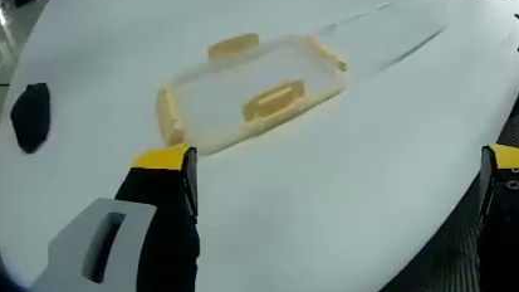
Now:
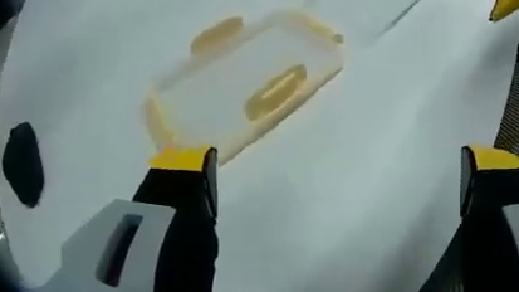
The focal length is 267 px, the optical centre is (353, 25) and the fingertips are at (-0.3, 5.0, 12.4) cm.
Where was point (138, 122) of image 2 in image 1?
[148, 107]
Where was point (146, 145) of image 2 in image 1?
[150, 126]
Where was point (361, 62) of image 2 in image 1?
[360, 88]
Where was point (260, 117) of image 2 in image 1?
[256, 119]
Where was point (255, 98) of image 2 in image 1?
[253, 103]
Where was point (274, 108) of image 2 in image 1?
[270, 114]
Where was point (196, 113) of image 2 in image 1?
[201, 108]
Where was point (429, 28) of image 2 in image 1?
[433, 66]
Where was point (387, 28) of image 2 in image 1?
[394, 61]
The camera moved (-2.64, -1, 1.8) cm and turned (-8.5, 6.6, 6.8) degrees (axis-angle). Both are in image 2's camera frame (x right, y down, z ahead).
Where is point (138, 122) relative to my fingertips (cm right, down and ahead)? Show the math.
Same point in image 1: (148, 107)
Lens distortion: too large to triangulate
Estimated depth ~ 17.0 cm
Right of the camera ~ -19.3 cm
Down from the camera ~ 8.8 cm
Offset = (right, down, depth) - fingertips = (-19.3, 8.8, 17.0) - (-0.3, 5.0, 12.4) = (-19.0, 3.8, 4.6) cm
Between the fingers? no
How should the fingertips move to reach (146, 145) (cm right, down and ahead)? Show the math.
Same point in image 1: (150, 126)
Lens distortion: too large to triangulate
Estimated depth ~ 15.6 cm
Right of the camera ~ -17.4 cm
Down from the camera ~ 10.1 cm
Offset = (right, down, depth) - fingertips = (-17.4, 10.1, 15.6) - (-0.3, 5.0, 12.4) = (-17.1, 5.1, 3.2) cm
Between the fingers? no
